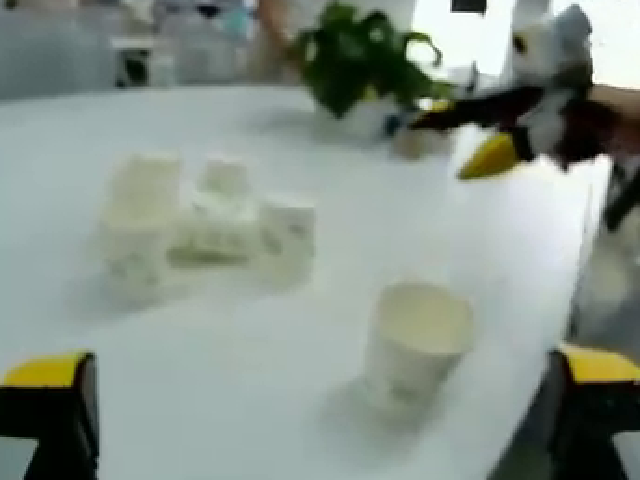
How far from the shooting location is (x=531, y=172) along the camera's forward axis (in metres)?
0.958

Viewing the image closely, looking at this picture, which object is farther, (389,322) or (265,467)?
(389,322)

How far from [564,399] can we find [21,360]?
12.85 inches

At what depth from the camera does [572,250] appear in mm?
559

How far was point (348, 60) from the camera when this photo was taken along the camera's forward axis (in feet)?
2.420

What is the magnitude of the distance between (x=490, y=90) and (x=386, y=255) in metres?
0.224

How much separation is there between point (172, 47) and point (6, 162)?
7.357 feet

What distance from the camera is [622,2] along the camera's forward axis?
2985mm

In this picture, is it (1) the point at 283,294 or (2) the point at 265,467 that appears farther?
(1) the point at 283,294

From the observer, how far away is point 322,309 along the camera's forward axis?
365 mm

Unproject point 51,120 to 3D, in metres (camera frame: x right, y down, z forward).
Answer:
(-0.601, -0.247, 0.701)

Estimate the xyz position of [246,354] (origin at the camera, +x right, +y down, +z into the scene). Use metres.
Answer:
(-0.057, 0.091, 0.300)

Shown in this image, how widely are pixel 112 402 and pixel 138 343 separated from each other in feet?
0.202

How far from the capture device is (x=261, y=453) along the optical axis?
8.91 inches

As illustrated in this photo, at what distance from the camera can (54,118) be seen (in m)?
0.716

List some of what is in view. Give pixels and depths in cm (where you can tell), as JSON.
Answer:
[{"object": "plant", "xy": [361, 62], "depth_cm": 74.2}, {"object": "lone cup", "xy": [417, 341]}]

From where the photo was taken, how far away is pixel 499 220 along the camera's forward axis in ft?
2.046

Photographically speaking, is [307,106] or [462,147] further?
[307,106]
